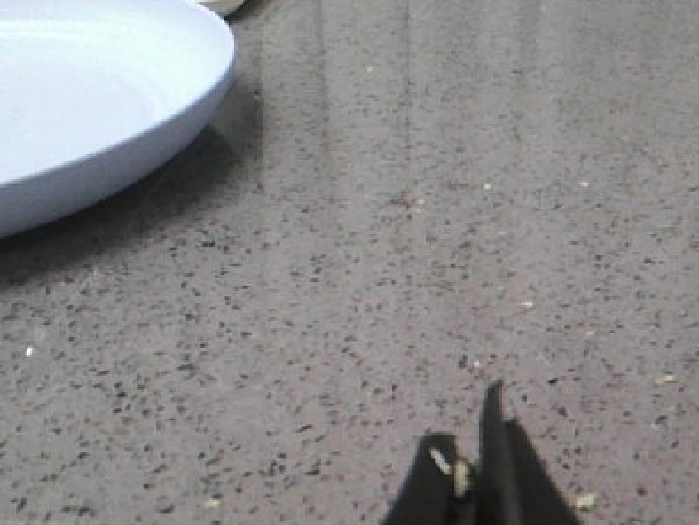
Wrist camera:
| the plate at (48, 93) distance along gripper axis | 26.1 cm |
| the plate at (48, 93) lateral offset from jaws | Left: 17.2 cm |
